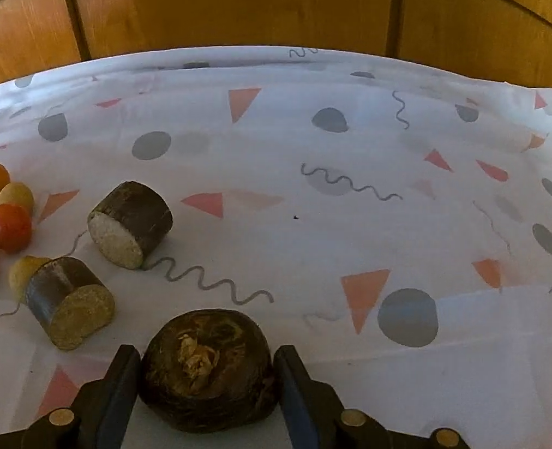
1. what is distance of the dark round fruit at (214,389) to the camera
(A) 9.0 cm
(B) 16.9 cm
A
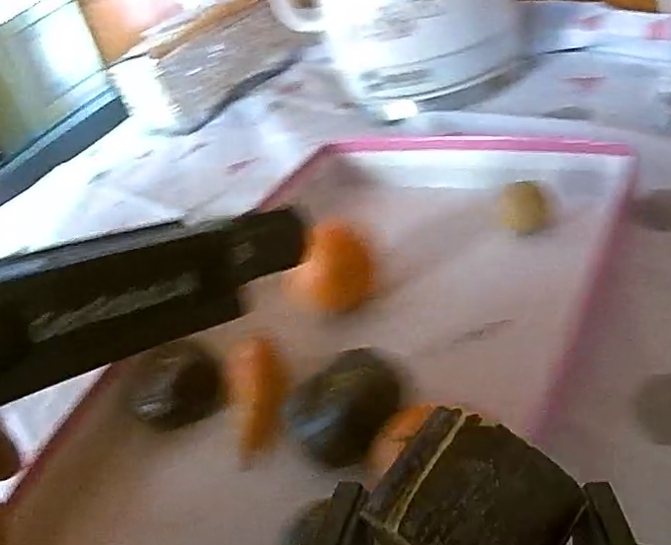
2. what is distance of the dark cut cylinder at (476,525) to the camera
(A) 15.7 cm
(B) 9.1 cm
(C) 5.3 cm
B
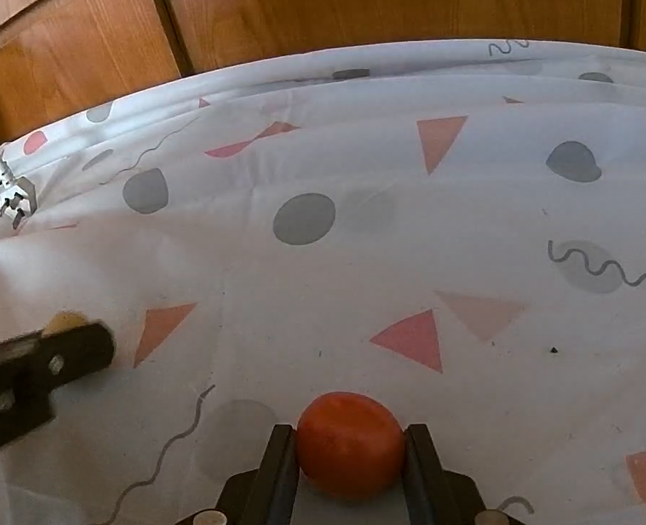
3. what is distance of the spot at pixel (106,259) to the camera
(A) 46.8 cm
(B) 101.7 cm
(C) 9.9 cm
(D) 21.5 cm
D
